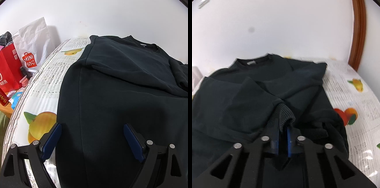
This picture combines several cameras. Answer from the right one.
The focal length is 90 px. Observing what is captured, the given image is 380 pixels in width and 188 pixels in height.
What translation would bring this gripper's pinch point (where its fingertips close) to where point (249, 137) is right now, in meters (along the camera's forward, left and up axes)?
(0.007, 0.060, -0.033)

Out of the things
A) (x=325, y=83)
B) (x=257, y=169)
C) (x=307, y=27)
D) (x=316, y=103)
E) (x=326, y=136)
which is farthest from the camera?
(x=307, y=27)

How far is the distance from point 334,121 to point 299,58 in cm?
34.4

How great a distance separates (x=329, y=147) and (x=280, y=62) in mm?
338

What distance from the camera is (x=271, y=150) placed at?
0.208ft

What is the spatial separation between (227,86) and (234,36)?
28.4 centimetres

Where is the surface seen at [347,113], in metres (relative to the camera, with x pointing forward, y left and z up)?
(0.186, -0.159, -0.047)

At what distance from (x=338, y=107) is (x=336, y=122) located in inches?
2.73

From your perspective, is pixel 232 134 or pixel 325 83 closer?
pixel 232 134

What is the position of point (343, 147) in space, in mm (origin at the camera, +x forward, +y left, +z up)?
(103, -96, -86)

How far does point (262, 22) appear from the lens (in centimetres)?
29.8

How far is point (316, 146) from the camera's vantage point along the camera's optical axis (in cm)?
6.7

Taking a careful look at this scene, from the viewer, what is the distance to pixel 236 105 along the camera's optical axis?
0.166 m

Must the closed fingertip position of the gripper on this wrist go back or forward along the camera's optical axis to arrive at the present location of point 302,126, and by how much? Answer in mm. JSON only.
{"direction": "forward", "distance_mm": 24}

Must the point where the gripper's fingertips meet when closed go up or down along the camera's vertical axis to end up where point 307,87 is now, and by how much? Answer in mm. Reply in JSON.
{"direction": "up", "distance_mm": 56}

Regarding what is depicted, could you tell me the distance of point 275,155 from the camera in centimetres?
6.2

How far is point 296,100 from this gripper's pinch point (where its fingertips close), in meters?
0.054

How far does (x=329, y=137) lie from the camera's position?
0.426 feet

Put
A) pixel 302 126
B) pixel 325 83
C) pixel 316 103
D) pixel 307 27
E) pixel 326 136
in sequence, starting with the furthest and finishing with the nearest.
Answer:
pixel 307 27 > pixel 325 83 > pixel 316 103 > pixel 302 126 > pixel 326 136

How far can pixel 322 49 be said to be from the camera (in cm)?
39.8

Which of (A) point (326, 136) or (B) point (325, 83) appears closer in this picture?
(A) point (326, 136)

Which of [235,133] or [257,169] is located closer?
[257,169]

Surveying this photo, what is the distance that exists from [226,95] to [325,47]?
0.483 meters

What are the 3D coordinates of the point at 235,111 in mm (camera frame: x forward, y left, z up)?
(162, 105, -35)

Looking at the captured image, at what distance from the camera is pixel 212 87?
24.4 cm

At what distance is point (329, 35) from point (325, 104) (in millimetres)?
381

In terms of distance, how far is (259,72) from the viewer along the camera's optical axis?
32.0 centimetres
